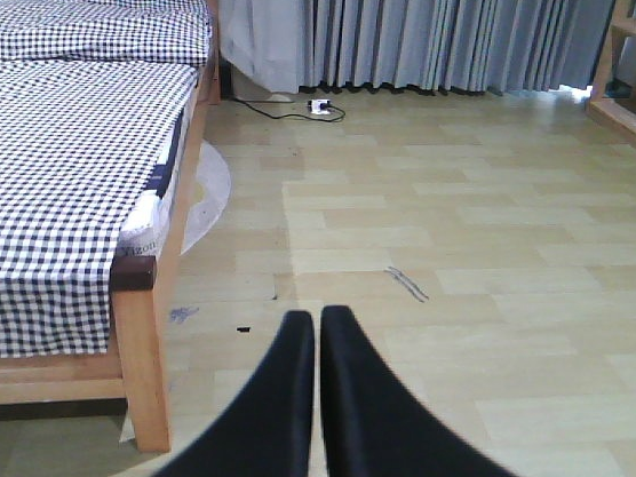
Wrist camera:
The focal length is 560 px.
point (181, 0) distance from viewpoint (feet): 8
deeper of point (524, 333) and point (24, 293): point (524, 333)
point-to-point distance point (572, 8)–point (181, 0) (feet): 7
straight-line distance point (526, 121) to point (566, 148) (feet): 1
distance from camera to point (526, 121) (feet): 10
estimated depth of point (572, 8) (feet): 10
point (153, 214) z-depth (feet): 3
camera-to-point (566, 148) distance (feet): 9
